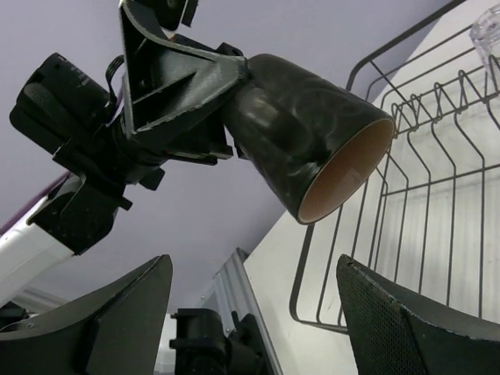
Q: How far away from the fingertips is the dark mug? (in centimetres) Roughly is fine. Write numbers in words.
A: six centimetres
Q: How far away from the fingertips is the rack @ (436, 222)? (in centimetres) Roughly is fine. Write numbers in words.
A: thirty-four centimetres
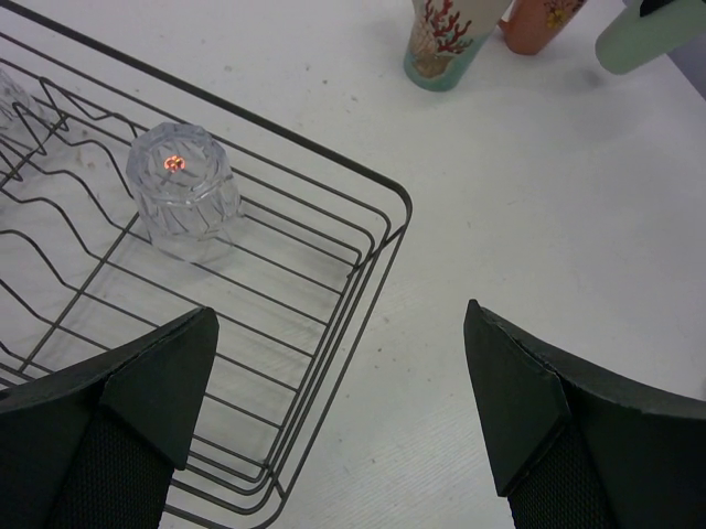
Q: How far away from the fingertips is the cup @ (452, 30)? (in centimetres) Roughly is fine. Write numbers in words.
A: forty-one centimetres
